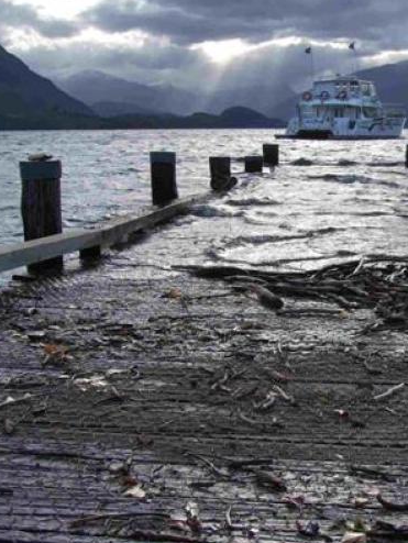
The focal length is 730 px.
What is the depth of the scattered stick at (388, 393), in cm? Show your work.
Edge pixels: (373, 401), (405, 384)
Actual span ≈ 16.0 cm
Span in the image = sqrt((405 - 373)^2 + (401 - 384)^2) = 36 px
Distance = focal length * actual span / span in the image = 730 * 16.0 / 36 = 324.4 cm
